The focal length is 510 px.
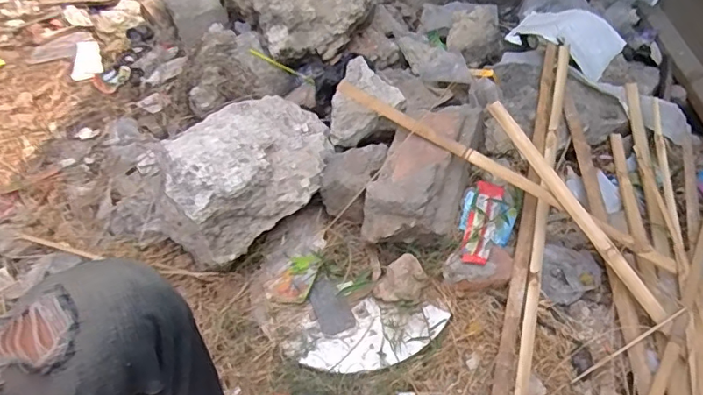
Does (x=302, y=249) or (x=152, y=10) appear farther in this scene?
(x=152, y=10)

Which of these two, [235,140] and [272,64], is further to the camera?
[272,64]

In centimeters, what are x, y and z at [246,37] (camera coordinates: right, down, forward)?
(-23.5, -36.9, 120.6)

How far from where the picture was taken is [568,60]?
45.39 inches

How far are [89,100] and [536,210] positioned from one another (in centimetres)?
107.2

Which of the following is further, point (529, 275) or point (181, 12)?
point (181, 12)

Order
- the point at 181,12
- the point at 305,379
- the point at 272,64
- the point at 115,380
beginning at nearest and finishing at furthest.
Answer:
the point at 115,380 → the point at 305,379 → the point at 272,64 → the point at 181,12

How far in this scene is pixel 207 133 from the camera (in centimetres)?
93.6

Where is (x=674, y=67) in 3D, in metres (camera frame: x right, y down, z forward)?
(0.799, -0.321, 1.177)

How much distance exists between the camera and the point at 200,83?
115.7 centimetres

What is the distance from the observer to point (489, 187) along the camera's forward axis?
101.2 centimetres

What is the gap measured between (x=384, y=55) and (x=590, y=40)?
0.533 metres

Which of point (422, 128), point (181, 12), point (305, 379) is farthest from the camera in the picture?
point (181, 12)

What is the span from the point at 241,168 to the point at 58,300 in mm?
498

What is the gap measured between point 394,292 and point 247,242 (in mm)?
273

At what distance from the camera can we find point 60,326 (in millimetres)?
378

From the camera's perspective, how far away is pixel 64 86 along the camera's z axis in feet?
4.350

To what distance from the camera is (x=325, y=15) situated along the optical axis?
3.742 feet

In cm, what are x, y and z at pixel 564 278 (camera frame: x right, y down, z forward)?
(39.1, 14.9, 89.1)

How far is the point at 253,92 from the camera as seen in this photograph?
117.5 cm

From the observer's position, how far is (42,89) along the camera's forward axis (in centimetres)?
132.9

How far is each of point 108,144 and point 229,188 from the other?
497mm

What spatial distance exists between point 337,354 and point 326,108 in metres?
0.525
